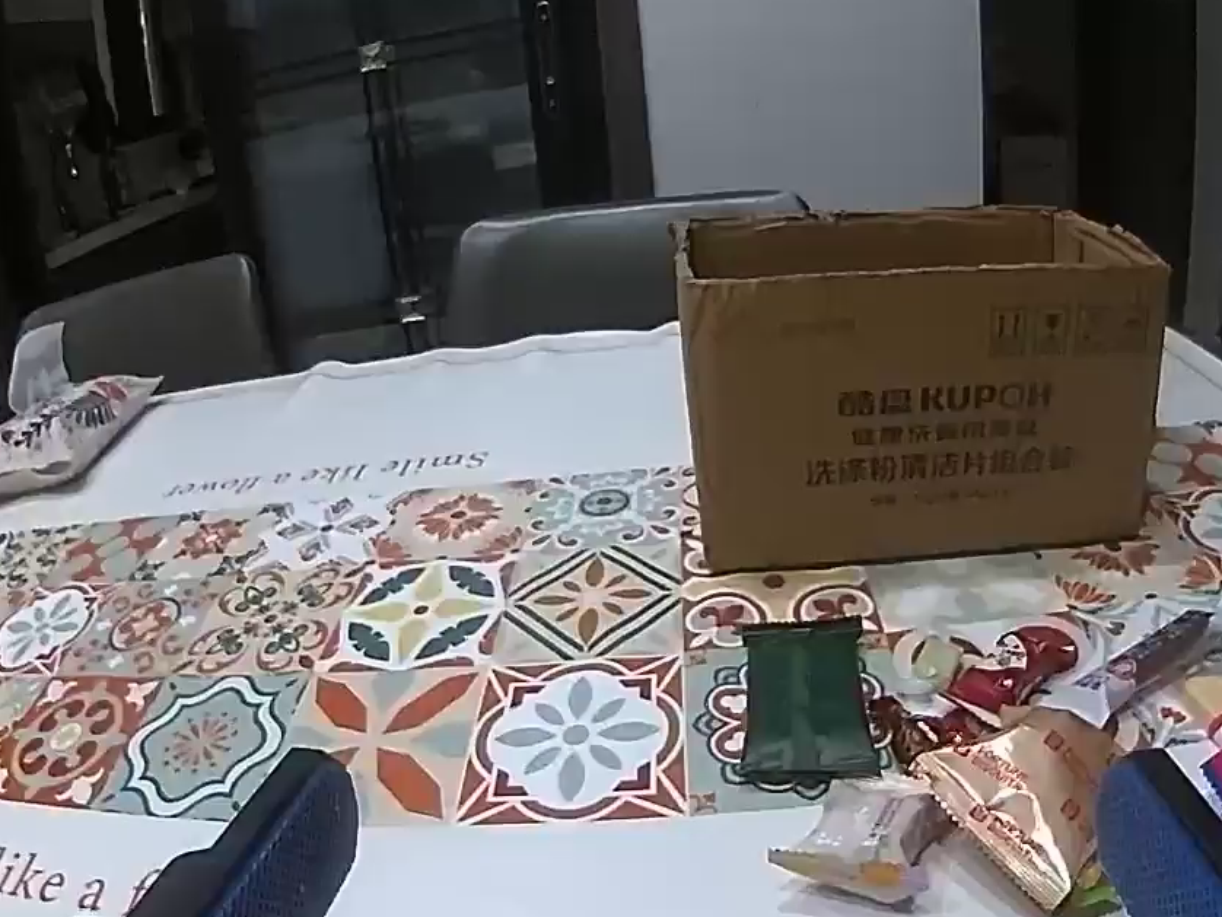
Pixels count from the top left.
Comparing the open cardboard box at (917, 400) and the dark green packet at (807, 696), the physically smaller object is the dark green packet.
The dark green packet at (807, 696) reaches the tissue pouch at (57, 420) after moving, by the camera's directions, 611 mm to the left, 148 mm up and 267 mm forward.
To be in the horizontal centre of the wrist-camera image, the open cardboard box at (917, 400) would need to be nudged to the left.
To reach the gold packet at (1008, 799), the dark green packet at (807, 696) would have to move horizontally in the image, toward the right.
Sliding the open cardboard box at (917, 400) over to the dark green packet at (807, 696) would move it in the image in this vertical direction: down.
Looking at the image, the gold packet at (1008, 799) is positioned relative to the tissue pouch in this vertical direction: down.
